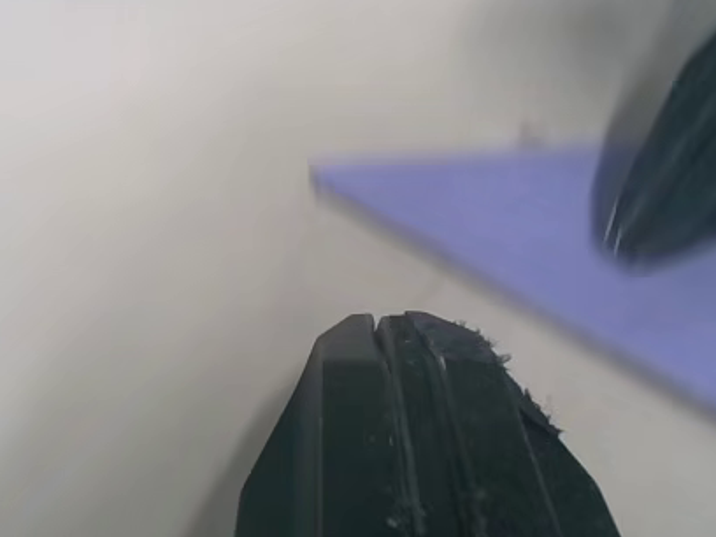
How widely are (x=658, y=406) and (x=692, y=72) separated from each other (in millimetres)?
63

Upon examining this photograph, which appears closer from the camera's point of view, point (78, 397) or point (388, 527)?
point (388, 527)

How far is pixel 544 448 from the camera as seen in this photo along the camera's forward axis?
0.215 feet

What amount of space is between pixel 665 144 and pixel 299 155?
0.070 m

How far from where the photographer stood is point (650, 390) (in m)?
0.121

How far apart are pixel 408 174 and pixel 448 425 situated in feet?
0.278

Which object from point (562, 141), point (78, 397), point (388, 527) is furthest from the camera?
point (562, 141)

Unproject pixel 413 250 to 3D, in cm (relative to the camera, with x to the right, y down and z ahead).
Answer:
(1.0, -0.4, 13.3)

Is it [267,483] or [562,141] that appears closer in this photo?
[267,483]

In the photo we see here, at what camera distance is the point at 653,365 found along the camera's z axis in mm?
123

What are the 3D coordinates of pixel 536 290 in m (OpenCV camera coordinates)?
(0.033, 0.004, 0.130)

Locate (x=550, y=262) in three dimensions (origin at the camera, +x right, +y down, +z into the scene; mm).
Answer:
(37, -1, 133)

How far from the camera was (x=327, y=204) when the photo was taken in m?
0.137

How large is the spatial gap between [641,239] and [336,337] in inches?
2.85

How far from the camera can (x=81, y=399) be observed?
0.355 feet

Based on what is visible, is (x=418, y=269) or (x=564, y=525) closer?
(x=564, y=525)

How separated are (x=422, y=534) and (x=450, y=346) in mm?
23

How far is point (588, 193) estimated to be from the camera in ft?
0.475

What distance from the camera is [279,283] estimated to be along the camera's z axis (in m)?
0.126

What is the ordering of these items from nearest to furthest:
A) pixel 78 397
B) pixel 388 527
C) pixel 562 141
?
pixel 388 527 → pixel 78 397 → pixel 562 141

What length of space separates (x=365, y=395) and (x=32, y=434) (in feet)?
0.211

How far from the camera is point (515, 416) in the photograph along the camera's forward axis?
0.066 meters

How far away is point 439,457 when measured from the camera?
63 millimetres
